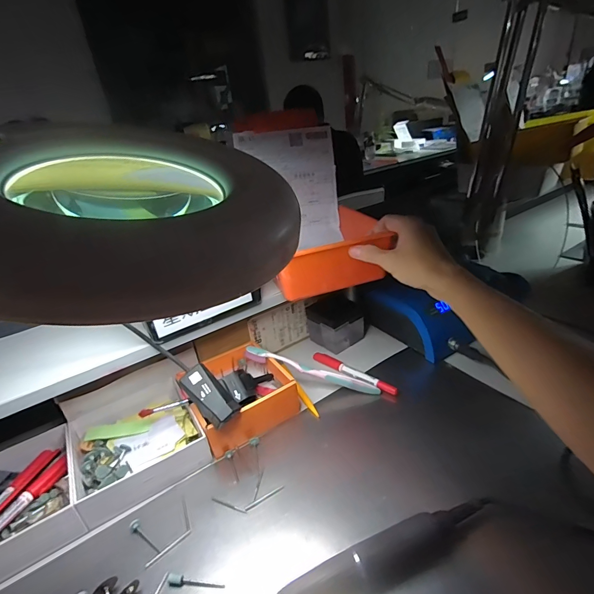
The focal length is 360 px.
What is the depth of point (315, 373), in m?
0.47
